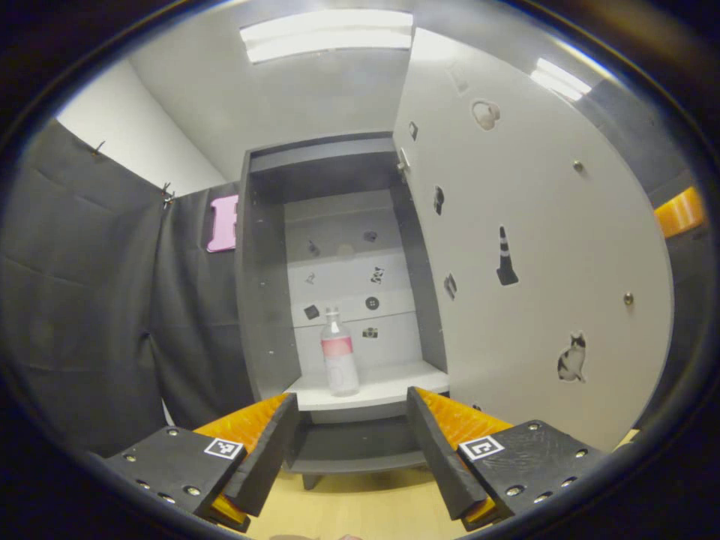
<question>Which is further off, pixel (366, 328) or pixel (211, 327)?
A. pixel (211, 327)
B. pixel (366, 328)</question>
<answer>A</answer>
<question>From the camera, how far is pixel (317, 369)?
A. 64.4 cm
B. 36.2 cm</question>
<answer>A</answer>
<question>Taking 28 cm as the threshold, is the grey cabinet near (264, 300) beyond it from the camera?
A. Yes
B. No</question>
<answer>A</answer>
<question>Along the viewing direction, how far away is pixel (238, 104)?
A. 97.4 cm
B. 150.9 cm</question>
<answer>B</answer>
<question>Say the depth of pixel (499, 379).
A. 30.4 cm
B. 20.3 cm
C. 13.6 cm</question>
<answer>B</answer>
